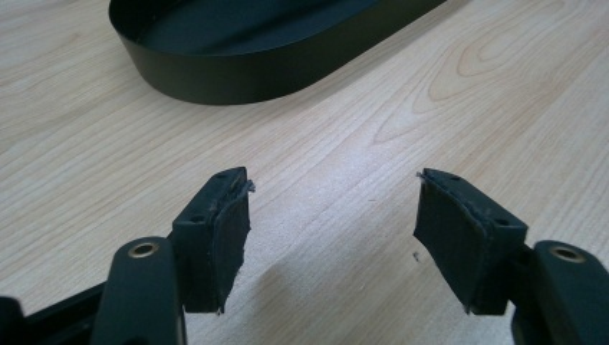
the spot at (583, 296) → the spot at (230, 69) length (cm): 15
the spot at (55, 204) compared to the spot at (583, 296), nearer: spot at (583, 296)
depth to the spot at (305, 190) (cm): 14
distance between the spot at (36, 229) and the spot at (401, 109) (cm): 18
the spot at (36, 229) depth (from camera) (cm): 13
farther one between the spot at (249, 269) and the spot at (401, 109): spot at (401, 109)
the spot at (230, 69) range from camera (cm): 15
